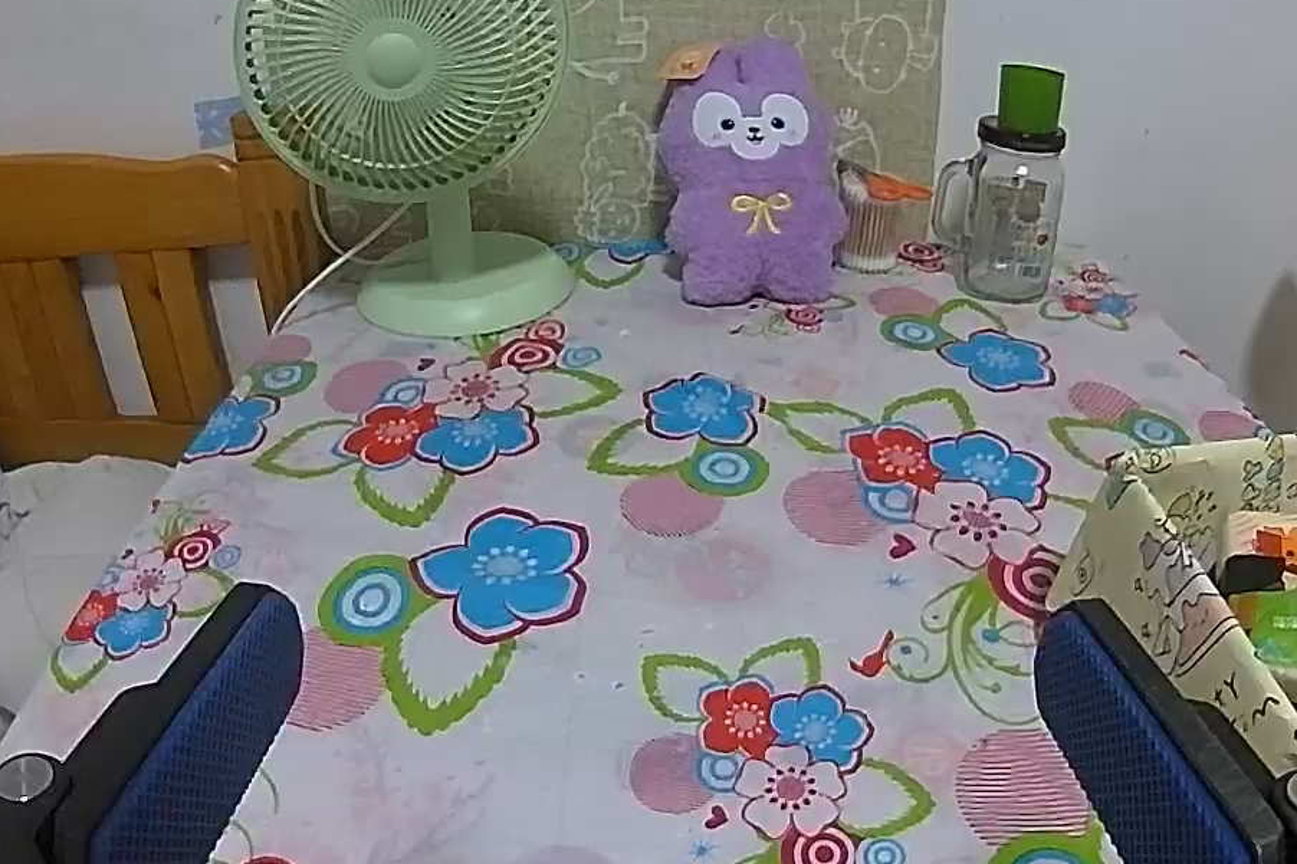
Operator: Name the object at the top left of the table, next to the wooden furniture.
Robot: A light green electric fan.
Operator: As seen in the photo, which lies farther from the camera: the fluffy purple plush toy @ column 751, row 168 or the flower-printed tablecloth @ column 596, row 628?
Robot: fluffy purple plush toy
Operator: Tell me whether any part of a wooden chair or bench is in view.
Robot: Yes, on the left.
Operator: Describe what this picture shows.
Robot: Between two blue-padded gripper fingers is a table with a floral cloth, holding a green fan, a purple plush toy, a container of cotton swabs, a glass mug-style jar and a decorated box at the right edge.
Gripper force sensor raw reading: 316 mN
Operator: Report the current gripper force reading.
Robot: The gripper force sensor reads 316 mN.
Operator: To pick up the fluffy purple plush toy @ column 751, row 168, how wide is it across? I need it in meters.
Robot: 0.132
